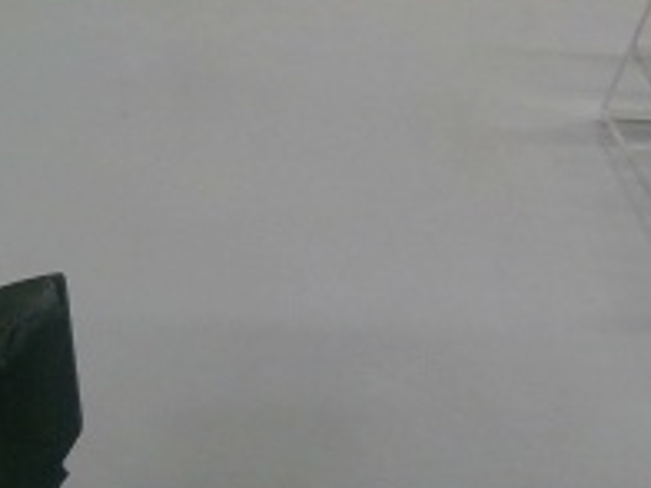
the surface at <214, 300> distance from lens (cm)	19.8
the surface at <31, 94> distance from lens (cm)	26.0
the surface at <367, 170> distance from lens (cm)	24.7
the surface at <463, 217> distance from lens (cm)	23.3
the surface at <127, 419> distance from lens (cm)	16.9
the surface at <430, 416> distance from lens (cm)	17.8
